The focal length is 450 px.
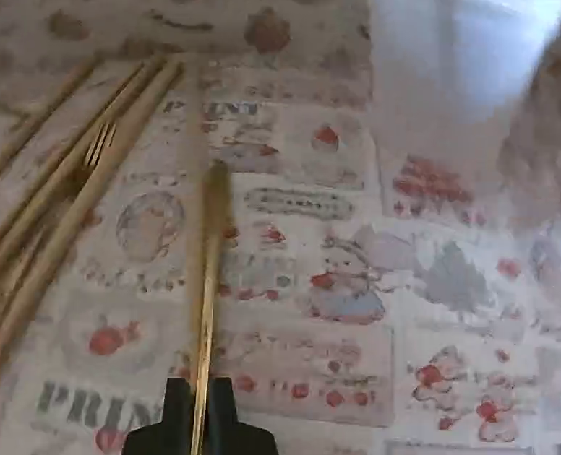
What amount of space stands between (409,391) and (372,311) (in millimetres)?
31

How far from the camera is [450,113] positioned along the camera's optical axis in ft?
0.603

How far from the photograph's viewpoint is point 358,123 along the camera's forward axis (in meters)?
0.226

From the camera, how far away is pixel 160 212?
0.581ft

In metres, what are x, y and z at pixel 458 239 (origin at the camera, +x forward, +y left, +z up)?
(0.175, -0.075, -0.003)

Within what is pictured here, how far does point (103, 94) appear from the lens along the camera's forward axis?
242mm

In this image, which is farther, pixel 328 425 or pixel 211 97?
pixel 211 97

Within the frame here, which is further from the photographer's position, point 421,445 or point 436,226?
point 436,226

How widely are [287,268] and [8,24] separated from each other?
25.3 centimetres

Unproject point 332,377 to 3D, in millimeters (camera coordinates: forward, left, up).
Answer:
(133, -17, -46)

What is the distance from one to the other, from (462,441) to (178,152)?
169 mm

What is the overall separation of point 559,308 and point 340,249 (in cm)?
9.7

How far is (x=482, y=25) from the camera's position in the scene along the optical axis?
14.5 cm

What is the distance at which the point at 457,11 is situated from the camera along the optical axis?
0.144 meters

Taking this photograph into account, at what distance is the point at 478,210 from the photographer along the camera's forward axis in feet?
0.616

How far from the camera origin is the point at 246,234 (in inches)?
6.72

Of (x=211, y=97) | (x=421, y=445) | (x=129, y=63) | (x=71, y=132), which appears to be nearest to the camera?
(x=421, y=445)

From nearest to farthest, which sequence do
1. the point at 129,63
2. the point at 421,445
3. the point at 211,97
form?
1. the point at 421,445
2. the point at 211,97
3. the point at 129,63

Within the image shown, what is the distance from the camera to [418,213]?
183 mm

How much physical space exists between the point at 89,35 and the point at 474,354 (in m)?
0.282

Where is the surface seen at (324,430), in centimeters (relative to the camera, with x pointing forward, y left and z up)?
(12.1, -1.5, -5.9)

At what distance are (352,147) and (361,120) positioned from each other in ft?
0.082

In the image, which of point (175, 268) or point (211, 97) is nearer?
point (175, 268)
